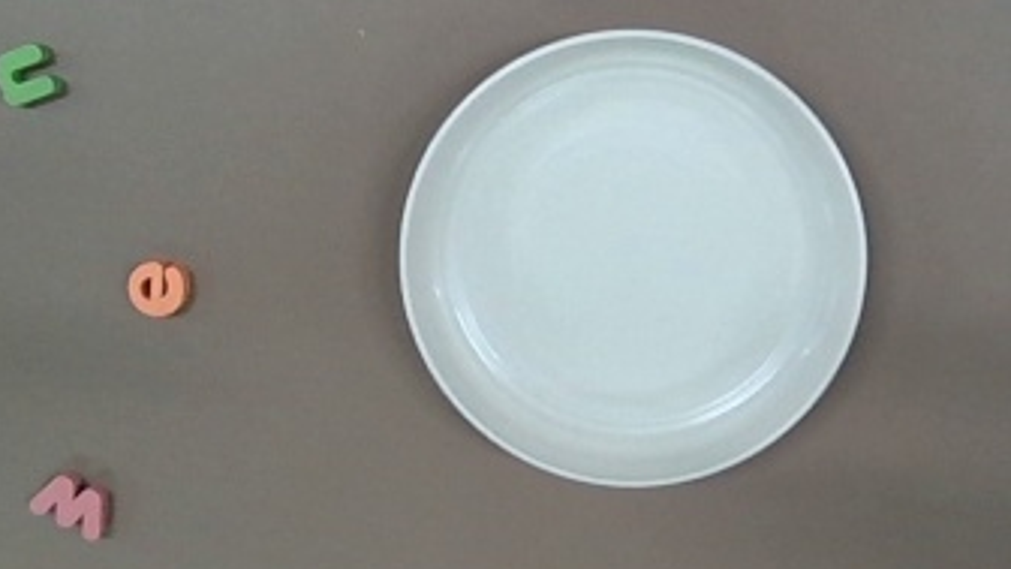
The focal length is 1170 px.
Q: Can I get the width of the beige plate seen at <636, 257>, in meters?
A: approximately 0.20 meters
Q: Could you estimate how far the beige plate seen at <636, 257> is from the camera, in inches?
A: approximately 20 inches
